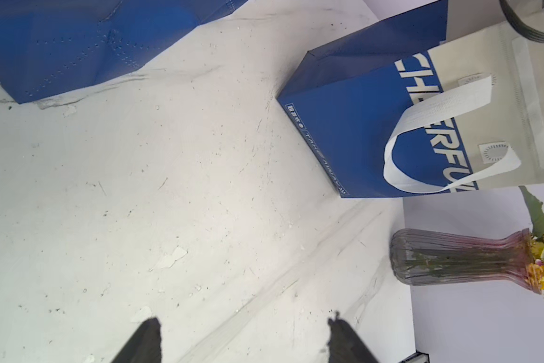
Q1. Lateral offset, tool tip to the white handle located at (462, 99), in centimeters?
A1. right 20.4

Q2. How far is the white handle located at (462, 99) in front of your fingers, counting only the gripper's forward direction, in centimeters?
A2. 23.2

